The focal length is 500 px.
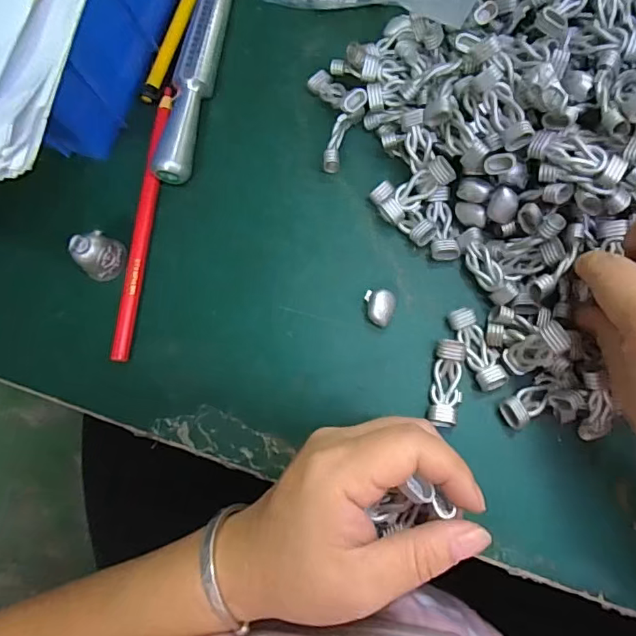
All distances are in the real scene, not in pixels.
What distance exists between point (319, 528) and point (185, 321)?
0.467ft

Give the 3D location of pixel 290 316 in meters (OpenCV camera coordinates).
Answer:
(-0.015, -0.002, 0.289)

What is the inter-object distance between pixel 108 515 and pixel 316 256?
291 millimetres

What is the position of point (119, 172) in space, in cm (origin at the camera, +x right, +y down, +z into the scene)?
(-12.5, -9.3, 31.6)

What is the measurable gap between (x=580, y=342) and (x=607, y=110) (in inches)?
4.59

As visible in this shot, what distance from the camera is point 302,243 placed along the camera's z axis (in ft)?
0.97

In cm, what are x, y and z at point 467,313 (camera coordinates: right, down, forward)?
(8.3, -0.3, 27.3)

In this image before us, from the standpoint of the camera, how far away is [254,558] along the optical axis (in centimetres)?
22.1

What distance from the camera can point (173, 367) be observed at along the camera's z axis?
0.29 meters

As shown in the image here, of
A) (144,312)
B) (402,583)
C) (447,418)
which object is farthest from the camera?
(144,312)

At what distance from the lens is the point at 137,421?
0.29m

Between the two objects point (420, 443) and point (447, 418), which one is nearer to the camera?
point (420, 443)

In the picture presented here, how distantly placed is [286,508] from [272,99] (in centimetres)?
23.9

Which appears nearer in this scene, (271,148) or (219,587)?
(219,587)

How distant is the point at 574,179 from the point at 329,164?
0.14 metres

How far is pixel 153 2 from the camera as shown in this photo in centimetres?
29.4

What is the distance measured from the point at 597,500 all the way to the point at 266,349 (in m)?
0.19

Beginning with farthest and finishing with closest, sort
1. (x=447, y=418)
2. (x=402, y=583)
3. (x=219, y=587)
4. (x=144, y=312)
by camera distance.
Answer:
1. (x=144, y=312)
2. (x=447, y=418)
3. (x=219, y=587)
4. (x=402, y=583)

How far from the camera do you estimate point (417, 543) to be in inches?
8.18

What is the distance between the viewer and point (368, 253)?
0.29m

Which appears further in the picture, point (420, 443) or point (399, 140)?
point (399, 140)

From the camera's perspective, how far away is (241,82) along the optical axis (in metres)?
0.31

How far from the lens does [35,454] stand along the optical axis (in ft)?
3.53
